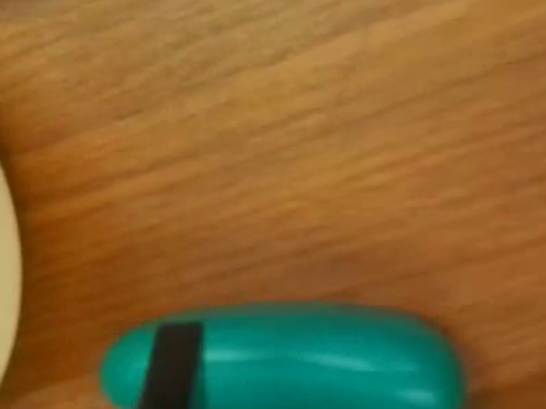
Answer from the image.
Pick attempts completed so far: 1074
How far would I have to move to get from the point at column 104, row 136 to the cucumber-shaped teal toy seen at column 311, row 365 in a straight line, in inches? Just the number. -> 2.7
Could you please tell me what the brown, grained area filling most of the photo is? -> A wooden surface
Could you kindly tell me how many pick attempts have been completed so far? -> So far, 1074 pick attempts have been completed.
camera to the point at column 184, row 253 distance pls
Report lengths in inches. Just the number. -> 8.6
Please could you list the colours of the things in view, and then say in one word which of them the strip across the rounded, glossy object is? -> Black
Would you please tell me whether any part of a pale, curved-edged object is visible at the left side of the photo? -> Yes, it is
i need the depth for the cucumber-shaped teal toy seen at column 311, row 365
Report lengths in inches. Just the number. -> 7.6
